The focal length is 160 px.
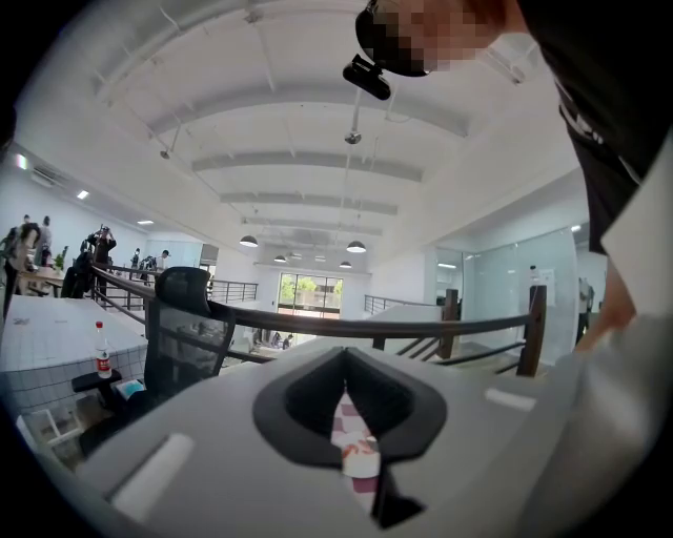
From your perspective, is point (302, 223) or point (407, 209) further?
point (302, 223)

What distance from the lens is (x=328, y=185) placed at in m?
3.737

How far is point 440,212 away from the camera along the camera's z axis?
2.655m

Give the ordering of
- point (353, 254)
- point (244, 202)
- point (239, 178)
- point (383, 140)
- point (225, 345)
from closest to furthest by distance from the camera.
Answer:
1. point (225, 345)
2. point (383, 140)
3. point (239, 178)
4. point (244, 202)
5. point (353, 254)

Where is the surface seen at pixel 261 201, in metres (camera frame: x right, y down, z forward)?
(-2.339, -2.006, 4.174)

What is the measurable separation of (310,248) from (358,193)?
2996 millimetres

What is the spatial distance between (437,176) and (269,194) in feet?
14.236

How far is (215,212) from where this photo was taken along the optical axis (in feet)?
12.829

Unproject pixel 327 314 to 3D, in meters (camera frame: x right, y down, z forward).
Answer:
(-0.501, 1.711, 5.809)

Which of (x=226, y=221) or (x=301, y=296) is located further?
(x=301, y=296)

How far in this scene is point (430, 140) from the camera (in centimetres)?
203.3

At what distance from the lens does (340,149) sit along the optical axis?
2632 mm

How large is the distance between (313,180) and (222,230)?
3.394 meters

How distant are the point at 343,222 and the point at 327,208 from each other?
984 millimetres

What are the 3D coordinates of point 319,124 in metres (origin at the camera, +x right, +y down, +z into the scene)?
(-0.357, -2.380, 2.056)

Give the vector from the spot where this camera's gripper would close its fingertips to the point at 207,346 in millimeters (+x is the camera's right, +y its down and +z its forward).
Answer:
(-508, 236, 348)

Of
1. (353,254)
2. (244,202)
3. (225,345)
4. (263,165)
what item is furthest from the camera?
(353,254)

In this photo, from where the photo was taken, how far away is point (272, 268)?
19.640 ft

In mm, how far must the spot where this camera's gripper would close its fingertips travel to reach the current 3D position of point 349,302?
5935

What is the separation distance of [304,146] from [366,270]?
15.467 ft

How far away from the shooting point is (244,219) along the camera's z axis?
16.866 ft

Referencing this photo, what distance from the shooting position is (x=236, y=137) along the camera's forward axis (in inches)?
84.71

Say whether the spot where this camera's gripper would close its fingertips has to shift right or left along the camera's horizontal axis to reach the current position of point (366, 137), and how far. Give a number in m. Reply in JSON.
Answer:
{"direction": "right", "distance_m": 0.429}

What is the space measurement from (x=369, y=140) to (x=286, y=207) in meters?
3.182

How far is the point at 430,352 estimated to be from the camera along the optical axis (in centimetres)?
217.6

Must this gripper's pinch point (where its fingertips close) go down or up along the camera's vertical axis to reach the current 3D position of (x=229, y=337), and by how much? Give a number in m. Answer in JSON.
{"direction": "down", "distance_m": 0.198}
